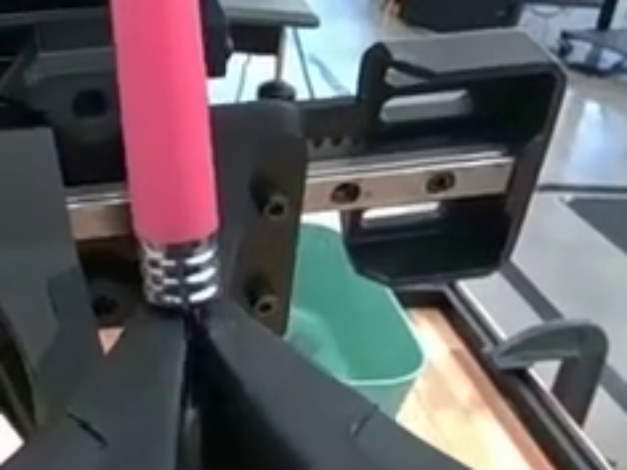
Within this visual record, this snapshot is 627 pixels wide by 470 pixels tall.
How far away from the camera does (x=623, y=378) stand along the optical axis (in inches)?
90.69

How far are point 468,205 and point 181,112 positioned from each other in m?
0.126

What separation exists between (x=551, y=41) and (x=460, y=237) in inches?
193.96

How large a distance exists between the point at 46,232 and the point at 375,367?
51.9 cm

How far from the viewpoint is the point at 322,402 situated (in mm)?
78

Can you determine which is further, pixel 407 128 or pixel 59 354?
pixel 407 128

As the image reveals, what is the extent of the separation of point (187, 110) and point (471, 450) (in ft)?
1.875

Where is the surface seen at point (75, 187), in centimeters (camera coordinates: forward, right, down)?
(16.7, -4.8, -0.9)

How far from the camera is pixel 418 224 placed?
214mm

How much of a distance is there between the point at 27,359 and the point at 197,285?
4.0 centimetres

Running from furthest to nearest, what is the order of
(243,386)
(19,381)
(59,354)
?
(19,381) → (59,354) → (243,386)

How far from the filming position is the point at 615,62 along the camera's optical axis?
4808 mm

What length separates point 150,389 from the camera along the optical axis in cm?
7.9

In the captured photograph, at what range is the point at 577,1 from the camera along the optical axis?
521.6 centimetres

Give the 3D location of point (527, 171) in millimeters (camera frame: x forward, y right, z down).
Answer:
(190, 42, -13)

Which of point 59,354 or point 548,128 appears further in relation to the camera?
point 548,128

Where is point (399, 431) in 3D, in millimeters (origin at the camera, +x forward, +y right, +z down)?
(74, 6, 16)

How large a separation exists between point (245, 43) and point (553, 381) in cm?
57.3

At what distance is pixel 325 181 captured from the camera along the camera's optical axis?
0.179 metres

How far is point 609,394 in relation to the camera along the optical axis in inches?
87.57

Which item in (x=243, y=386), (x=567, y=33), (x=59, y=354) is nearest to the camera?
(x=243, y=386)

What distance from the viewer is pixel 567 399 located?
0.724m

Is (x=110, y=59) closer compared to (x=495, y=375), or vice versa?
(x=110, y=59)
